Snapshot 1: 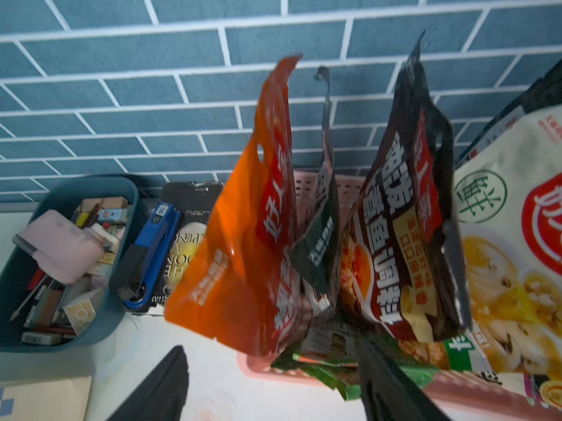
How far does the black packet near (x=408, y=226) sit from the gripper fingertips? 17.3 cm
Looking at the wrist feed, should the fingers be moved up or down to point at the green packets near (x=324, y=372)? down
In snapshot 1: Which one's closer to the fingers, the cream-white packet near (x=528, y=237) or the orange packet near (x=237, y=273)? the orange packet
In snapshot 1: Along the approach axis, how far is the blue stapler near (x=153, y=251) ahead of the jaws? 22.7 cm
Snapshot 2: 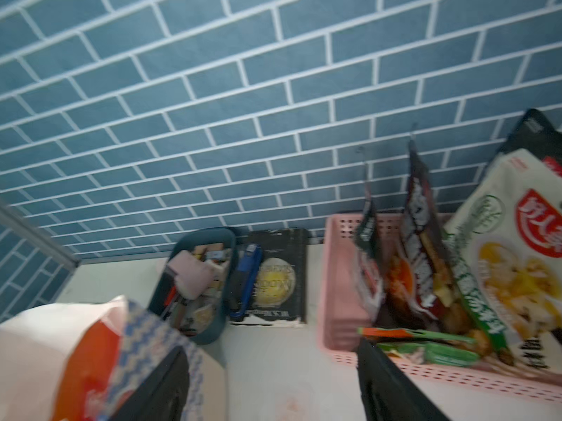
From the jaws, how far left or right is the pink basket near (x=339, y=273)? 14.9 cm to the right
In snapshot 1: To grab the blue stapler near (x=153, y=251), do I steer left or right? left
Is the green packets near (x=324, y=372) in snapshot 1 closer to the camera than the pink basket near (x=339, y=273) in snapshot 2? yes
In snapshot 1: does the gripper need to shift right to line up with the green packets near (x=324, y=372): yes
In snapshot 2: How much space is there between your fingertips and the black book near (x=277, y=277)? 42.4 cm
